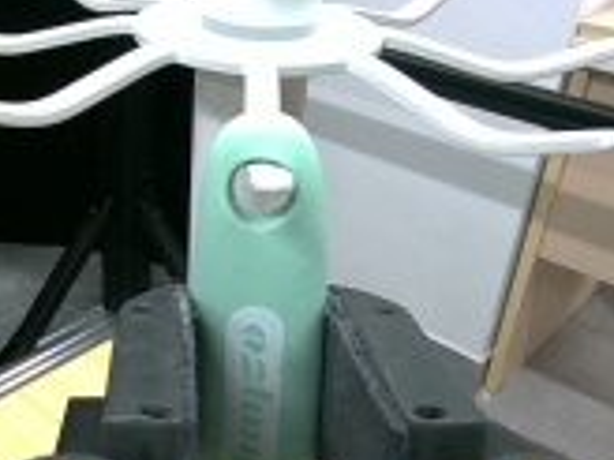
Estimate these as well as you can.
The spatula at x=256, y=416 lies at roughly 0.4 ft from the camera.
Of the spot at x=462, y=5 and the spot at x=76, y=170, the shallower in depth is the spot at x=462, y=5.
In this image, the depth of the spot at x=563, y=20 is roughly 4.4 ft.
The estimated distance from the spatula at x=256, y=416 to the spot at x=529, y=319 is 5.4 ft.
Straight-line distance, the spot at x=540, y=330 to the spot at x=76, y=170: 3.6 ft.
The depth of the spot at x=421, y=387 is 0.3 ft.
